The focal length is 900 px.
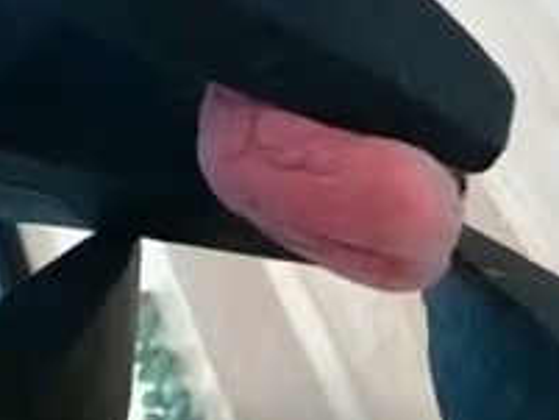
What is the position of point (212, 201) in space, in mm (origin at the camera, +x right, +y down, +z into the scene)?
(-8, -1, 103)

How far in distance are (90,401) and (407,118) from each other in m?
0.04

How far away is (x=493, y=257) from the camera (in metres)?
0.10

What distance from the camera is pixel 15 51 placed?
0.349ft

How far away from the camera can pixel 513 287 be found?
88 millimetres

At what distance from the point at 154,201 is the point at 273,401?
25.2cm

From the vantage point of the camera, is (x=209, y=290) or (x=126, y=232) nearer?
(x=126, y=232)

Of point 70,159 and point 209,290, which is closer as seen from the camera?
point 70,159

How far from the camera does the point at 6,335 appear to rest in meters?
0.07

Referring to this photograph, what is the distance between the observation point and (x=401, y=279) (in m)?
0.09

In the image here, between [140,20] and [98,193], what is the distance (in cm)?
2.7

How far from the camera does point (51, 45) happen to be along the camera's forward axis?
10.6 cm

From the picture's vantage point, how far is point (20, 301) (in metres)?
0.08

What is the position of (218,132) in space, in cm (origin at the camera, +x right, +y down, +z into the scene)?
(-0.7, -0.8, 9.3)

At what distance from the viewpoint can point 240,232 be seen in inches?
4.11

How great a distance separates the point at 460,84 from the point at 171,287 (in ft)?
1.01

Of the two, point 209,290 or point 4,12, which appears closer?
point 4,12

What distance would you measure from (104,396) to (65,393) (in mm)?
14

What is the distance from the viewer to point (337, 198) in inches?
3.53

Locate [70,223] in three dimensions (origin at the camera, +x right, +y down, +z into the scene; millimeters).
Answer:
(-26, 2, 111)

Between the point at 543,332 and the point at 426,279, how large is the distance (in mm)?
19
